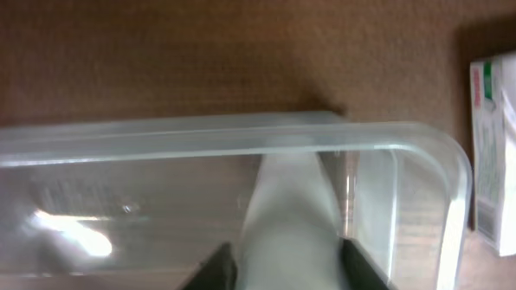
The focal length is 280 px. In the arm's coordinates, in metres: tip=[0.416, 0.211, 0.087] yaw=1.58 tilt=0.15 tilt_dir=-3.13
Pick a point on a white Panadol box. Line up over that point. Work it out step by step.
White Panadol box: pixel (512, 77)
Going straight down, the gripper lands at: (275, 167)
Offset right in the picture ≈ 0.122 m
Offset up in the picture ≈ 0.059 m
Picture right, in the arm's axes = (cos(yaw), sin(yaw)) = (cos(1.58), sin(1.58)) = (-0.009, 1.000)
Picture up, in the arm's axes = (-sin(yaw), cos(yaw)) = (-1.000, -0.009)
Move = offset right × picture right + offset up × picture up = 0.122 × (-0.009, 1.000) + 0.059 × (-1.000, -0.009) = (-0.060, 0.121) m
Target = tip + move = (0.416, 0.211) + (-0.060, 0.121) = (0.356, 0.332) m
Length of the move = √((-0.060)² + 0.121²) = 0.135 m
Lined up before moving (within 0.02 m)? 0.135 ≥ 0.02, so no
